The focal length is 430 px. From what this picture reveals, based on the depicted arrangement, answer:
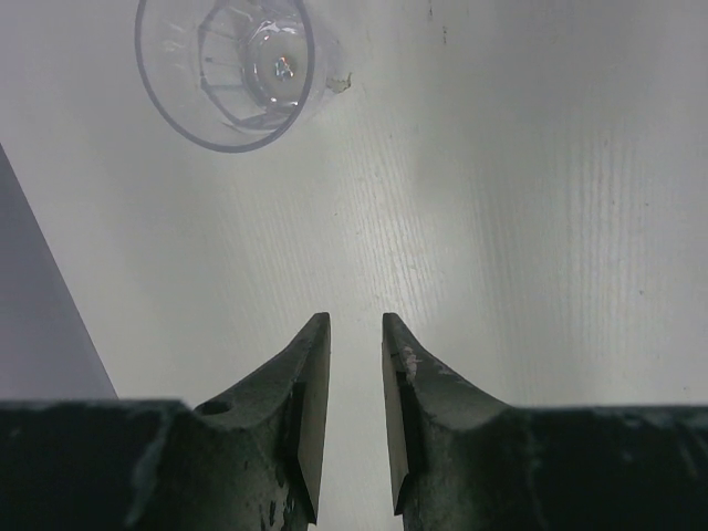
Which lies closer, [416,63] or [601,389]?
[416,63]

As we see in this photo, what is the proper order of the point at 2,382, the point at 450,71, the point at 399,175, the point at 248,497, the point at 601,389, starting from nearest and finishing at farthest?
the point at 248,497, the point at 450,71, the point at 399,175, the point at 601,389, the point at 2,382

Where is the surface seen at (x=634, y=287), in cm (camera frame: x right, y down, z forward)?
(17.5, 1.4, 27.4)

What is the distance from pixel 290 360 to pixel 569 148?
225 millimetres

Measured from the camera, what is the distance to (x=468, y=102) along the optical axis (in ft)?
0.831

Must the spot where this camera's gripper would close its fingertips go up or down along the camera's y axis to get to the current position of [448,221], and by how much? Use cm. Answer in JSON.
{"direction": "up", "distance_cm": 4.7}

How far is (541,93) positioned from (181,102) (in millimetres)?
195

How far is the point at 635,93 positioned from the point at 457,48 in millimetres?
102

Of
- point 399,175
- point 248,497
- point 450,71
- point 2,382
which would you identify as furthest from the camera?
point 2,382

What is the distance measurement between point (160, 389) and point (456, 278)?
27.9 centimetres

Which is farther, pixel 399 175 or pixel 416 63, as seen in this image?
pixel 399 175

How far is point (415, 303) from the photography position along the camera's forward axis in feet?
1.005

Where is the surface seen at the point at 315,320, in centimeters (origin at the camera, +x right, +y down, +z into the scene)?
(-1.4, 1.7, 13.4)

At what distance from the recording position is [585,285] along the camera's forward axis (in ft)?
0.918

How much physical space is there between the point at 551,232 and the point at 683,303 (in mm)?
96

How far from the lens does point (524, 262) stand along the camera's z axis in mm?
281

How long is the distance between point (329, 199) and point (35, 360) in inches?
12.07

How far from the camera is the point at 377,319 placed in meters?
0.316

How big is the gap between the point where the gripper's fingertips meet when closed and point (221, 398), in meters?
0.074

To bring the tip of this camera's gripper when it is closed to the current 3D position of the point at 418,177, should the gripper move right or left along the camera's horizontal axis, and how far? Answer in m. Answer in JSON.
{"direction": "right", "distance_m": 0.039}

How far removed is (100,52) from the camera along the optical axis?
11.16 inches

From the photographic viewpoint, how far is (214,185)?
0.991 feet

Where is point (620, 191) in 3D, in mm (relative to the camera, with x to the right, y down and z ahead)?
(155, -43, 256)

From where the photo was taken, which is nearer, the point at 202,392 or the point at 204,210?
the point at 204,210

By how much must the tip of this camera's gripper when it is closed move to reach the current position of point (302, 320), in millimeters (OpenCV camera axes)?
(-42, 23, 179)

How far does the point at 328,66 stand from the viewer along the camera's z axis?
0.858 feet

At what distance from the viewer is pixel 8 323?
36.0 centimetres
